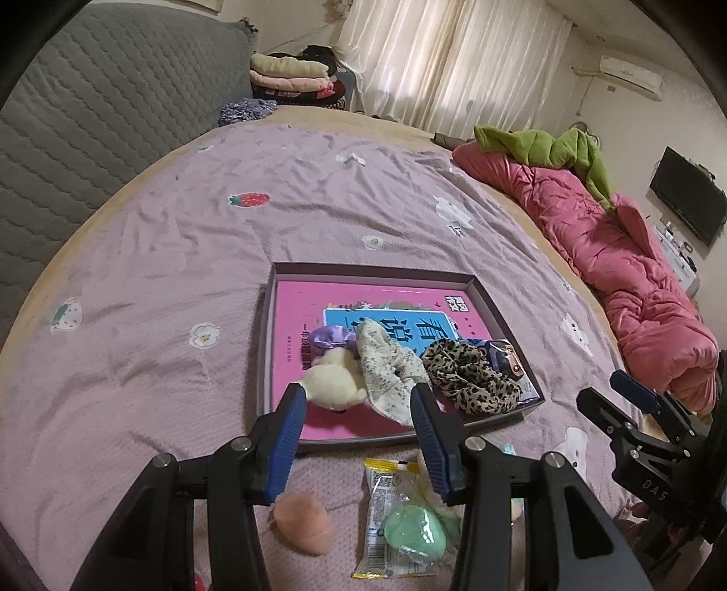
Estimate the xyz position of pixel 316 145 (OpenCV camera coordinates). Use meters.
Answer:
(-0.133, -0.513, 0.707)

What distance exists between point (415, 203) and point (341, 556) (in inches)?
24.53

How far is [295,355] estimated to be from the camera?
285mm

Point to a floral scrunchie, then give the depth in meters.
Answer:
(386,364), 0.239 meters

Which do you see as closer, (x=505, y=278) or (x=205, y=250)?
(x=205, y=250)

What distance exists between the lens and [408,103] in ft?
6.856

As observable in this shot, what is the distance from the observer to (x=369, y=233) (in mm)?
463

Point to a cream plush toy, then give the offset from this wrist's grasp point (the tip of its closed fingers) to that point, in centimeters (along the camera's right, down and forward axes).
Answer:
(334, 382), offset (-2.1, 1.8, 9.6)

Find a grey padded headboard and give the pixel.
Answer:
[91,118]

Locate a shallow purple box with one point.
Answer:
(266, 346)

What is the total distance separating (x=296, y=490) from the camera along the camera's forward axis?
0.644ft

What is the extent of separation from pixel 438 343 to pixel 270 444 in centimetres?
26.0

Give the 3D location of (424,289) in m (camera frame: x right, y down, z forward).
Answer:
(0.095, -0.043, 0.408)

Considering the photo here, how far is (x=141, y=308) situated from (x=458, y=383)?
373mm

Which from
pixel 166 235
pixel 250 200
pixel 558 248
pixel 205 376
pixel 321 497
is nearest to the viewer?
pixel 321 497

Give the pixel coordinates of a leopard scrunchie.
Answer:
(468, 373)

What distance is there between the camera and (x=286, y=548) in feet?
0.525

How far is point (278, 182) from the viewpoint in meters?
0.515

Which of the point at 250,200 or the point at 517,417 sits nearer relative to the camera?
the point at 517,417

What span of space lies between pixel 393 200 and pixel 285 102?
4.637 feet

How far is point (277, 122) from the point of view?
0.943 meters

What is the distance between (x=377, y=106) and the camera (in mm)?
2119

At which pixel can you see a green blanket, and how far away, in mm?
(545, 146), 759 mm
